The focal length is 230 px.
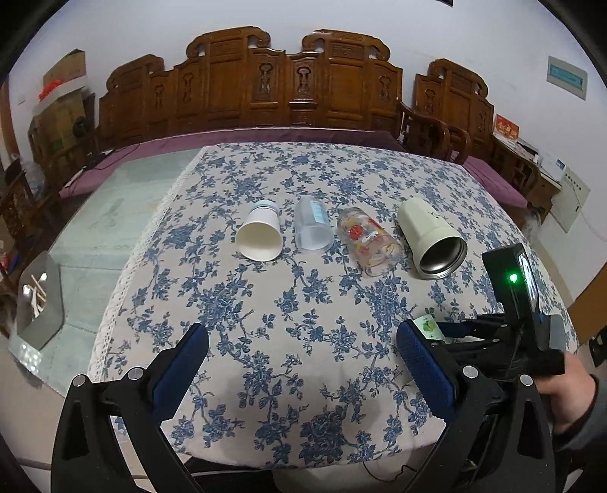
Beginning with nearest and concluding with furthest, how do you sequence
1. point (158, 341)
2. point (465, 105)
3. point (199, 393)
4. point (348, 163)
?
point (199, 393)
point (158, 341)
point (348, 163)
point (465, 105)

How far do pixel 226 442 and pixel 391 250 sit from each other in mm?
353

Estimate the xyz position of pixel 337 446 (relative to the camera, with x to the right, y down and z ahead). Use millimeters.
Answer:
(36, 199, 185)

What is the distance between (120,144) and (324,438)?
193.7 centimetres

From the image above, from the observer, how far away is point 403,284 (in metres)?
0.34

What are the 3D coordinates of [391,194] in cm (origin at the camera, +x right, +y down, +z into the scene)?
(21.0, -15.1, 51.4)

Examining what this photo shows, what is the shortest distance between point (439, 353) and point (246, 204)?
436 mm

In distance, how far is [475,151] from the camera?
1.22 metres

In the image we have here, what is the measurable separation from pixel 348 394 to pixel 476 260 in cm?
37.0

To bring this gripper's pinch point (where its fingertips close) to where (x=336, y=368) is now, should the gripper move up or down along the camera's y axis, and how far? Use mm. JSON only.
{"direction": "down", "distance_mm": 94}

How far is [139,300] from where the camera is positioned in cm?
28.8

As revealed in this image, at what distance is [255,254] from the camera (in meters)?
0.35

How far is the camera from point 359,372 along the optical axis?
0.24m

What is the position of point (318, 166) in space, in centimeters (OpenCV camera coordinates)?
(4.2, -24.3, 58.7)

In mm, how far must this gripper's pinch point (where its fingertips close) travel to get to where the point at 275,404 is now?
154

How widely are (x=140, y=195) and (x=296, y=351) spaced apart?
1.802ft

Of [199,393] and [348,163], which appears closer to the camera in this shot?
[199,393]

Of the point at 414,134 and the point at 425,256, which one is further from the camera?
the point at 414,134

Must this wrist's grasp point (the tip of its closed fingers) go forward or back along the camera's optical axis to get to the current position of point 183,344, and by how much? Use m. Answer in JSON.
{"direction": "back", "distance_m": 0.045}

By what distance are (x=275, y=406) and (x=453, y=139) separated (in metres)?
1.27

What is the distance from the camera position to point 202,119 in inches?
45.54

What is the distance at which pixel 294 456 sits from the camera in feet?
0.58

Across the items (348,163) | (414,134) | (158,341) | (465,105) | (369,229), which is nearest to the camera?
(158,341)

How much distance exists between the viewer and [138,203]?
46.2 cm

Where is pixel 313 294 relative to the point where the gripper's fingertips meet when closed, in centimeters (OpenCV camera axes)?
(1.4, 1.6, 18.8)

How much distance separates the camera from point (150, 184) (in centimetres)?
52.6

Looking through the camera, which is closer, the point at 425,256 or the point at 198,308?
the point at 198,308
